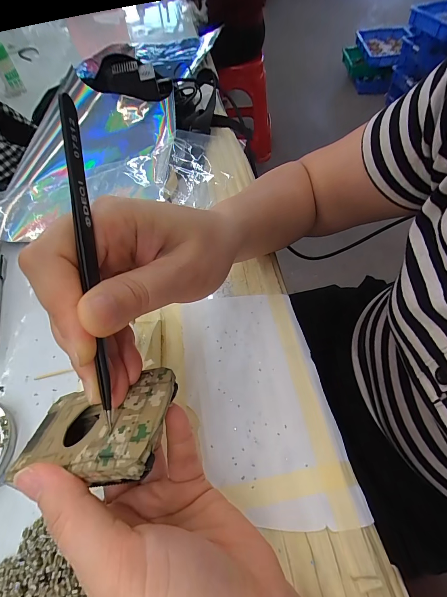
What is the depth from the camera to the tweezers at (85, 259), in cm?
12.1
